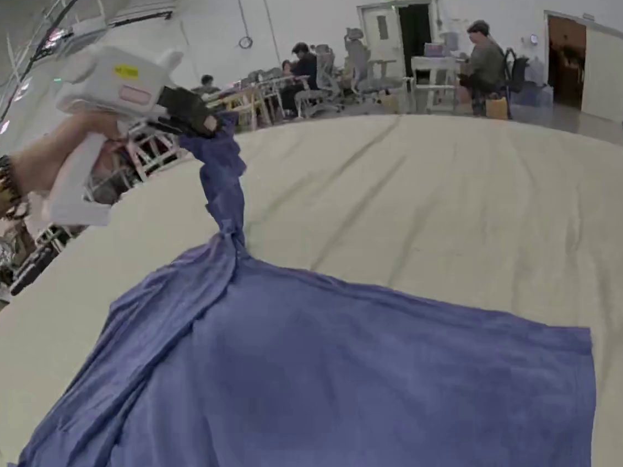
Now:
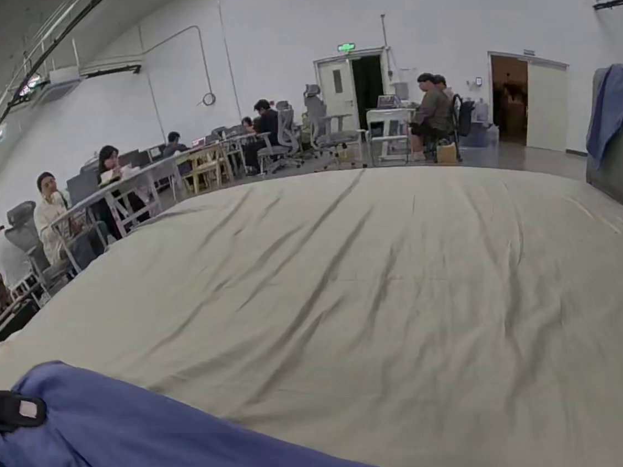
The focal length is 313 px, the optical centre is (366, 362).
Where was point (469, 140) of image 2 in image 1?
[521, 98]
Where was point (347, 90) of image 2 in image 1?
[393, 37]
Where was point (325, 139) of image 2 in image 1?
[367, 84]
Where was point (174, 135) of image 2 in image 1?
[207, 78]
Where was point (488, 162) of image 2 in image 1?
[542, 122]
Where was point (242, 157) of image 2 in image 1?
[279, 100]
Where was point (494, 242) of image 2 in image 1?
[548, 214]
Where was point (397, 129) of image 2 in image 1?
[444, 79]
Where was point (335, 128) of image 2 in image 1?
[377, 73]
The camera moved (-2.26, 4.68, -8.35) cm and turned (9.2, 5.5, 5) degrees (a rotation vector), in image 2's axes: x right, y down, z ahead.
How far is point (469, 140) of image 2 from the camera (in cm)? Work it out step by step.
Match in image 1: (521, 98)
Lens distortion: too large to triangulate
Estimated depth ≈ 442.1 cm
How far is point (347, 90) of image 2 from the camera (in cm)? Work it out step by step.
Match in image 1: (393, 37)
Lens distortion: too large to triangulate
Estimated depth ≈ 483.4 cm
